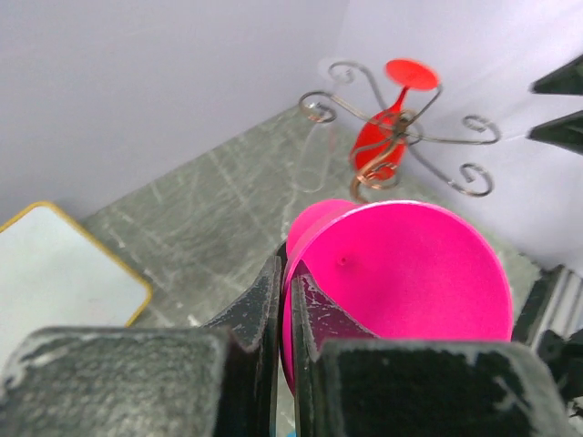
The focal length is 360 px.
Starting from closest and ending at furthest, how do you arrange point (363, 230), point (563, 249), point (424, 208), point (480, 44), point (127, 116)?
1. point (424, 208)
2. point (363, 230)
3. point (127, 116)
4. point (480, 44)
5. point (563, 249)

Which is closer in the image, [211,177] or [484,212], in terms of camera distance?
[211,177]

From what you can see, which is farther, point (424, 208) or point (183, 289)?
point (183, 289)

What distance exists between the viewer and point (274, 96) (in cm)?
85.3

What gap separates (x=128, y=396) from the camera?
3.2 cm

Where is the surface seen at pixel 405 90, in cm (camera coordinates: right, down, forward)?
(16.4, -18.5, 50.4)

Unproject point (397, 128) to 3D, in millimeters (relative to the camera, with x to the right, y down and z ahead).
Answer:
(130, -112, 432)

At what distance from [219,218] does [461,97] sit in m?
0.558

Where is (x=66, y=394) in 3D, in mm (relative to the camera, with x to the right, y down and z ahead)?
(-20, 16, 32)

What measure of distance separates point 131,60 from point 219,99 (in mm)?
220

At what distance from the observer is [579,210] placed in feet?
2.306

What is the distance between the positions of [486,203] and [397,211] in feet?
2.612

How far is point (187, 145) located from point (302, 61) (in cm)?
34.2

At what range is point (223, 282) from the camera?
617 mm

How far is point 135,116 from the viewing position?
0.590 m

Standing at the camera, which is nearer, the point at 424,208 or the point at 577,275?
the point at 424,208

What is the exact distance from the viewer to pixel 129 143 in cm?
61.5

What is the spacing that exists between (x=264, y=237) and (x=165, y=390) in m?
0.659

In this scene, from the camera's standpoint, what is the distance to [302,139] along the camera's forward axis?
0.882 meters

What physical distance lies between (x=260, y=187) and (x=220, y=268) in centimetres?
21.2

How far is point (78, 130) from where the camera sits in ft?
1.730

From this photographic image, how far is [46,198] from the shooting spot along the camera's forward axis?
1.830 feet

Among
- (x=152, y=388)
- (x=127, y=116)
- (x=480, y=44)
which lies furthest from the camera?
(x=480, y=44)
